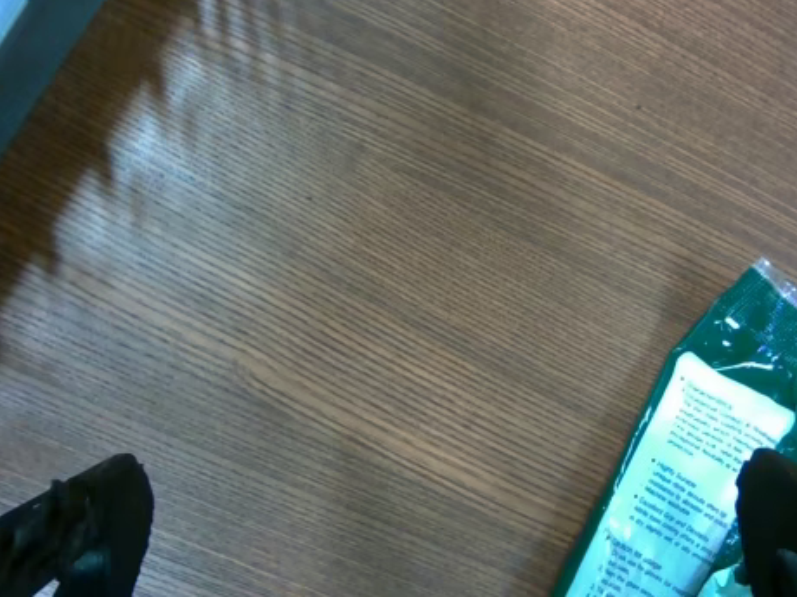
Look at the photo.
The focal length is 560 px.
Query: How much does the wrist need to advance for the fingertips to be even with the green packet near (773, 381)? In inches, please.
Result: 4.5
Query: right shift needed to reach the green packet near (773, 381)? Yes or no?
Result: Yes
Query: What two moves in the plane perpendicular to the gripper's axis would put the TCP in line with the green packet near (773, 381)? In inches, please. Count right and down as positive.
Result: (5.2, 2.4)
